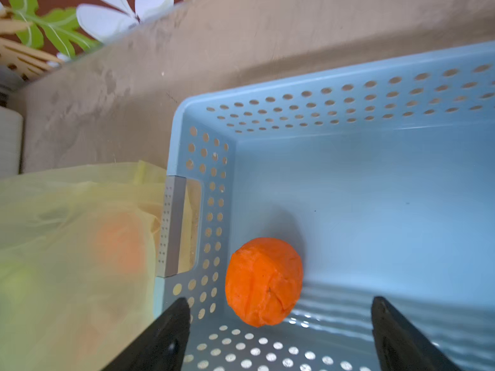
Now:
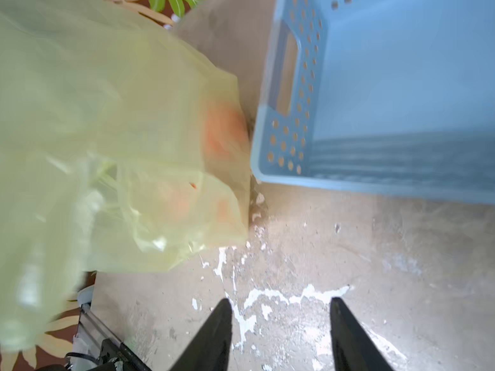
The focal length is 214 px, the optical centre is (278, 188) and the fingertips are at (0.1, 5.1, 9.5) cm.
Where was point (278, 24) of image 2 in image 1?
[173, 181]
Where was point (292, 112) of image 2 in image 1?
[199, 259]
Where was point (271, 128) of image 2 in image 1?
[172, 296]
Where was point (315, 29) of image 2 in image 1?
[220, 155]
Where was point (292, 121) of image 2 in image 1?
[198, 269]
